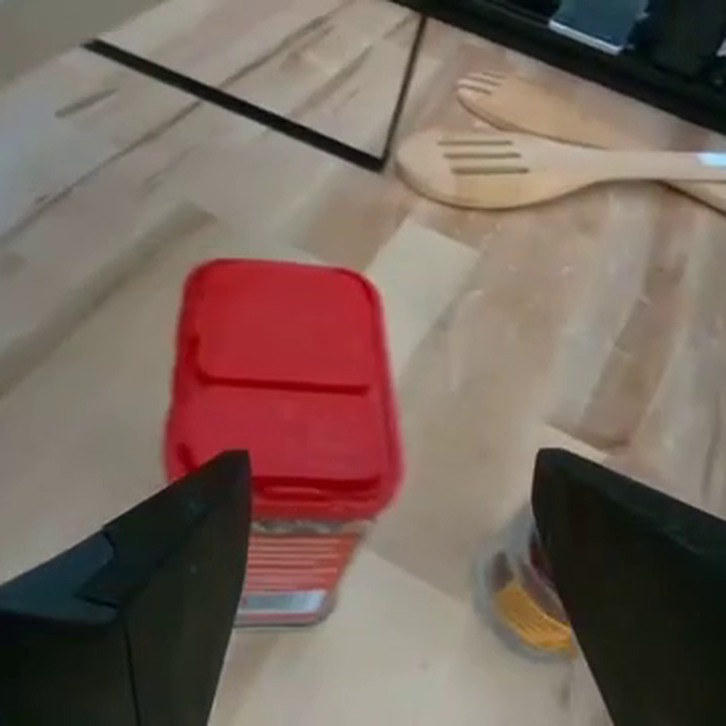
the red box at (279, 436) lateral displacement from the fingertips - 18mm left
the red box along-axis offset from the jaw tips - 24mm
